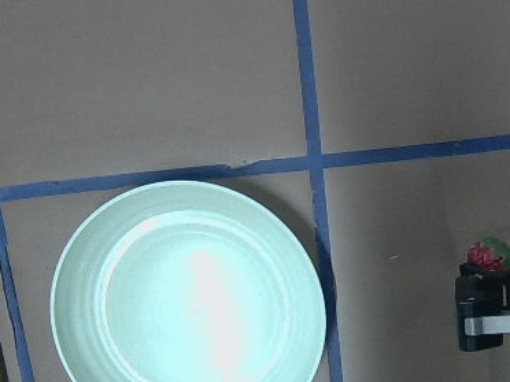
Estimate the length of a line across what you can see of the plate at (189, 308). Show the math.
Actual size ≈ 19.5 cm
Edge pixels: (52, 284), (324, 342)
Size in pixels = √((324 − 52)² + (342 − 284)²) = 278 px
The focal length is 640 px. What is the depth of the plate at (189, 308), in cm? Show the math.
Distance from the camera = focal length × actual size / size in pixels = 640 × 19.5 / 278 = 44.9 cm
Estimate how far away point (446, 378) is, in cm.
48.1
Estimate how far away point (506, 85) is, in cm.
43.1
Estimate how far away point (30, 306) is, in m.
0.48
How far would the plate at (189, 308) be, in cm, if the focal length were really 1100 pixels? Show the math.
Distance from the camera = focal length × actual size / size in pixels = 1100 × 19.5 / 278 = 77.2 cm
